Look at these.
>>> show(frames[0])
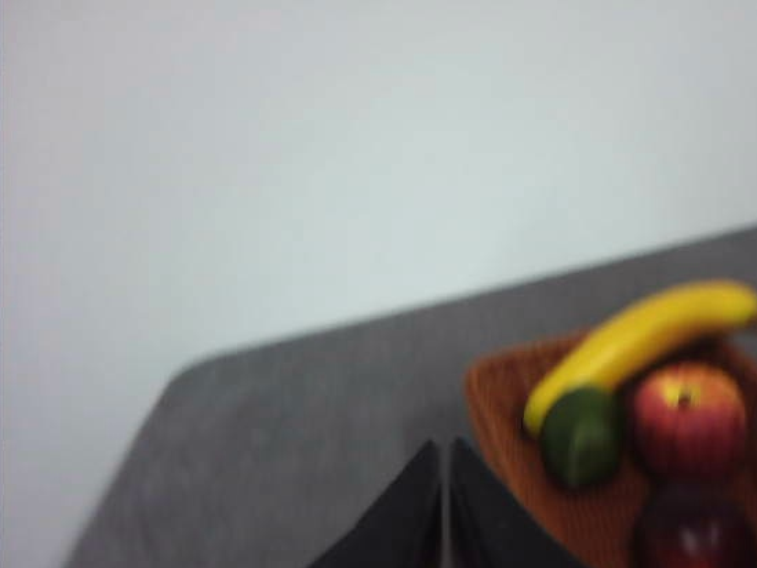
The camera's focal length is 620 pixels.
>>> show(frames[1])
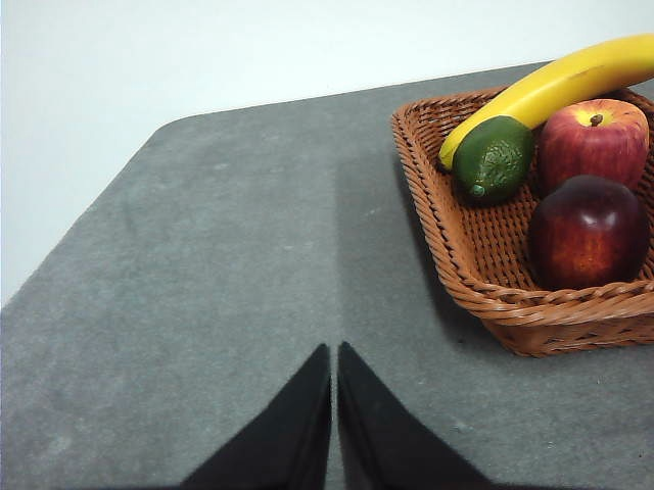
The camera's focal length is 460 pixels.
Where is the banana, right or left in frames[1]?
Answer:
Right
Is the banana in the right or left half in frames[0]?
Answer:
Right
